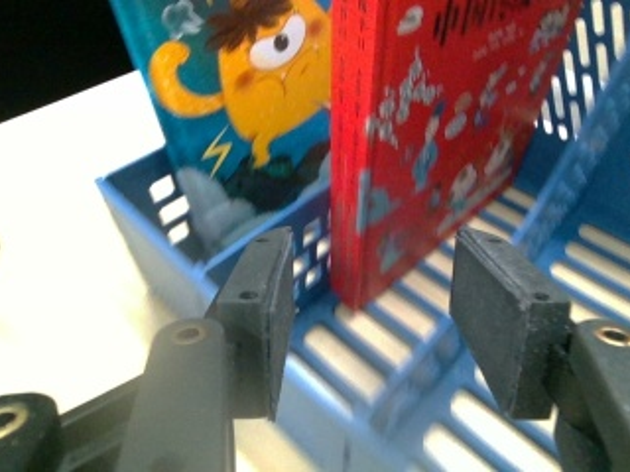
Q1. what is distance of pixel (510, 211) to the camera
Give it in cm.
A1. roughly 30.9 centimetres

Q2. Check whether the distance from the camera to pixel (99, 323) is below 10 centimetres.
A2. no

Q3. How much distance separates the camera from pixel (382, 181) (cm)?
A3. roughly 18.9 centimetres

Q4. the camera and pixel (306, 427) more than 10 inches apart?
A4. no

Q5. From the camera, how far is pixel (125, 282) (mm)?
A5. roughly 278 millimetres

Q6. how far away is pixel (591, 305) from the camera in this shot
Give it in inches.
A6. roughly 9.9 inches

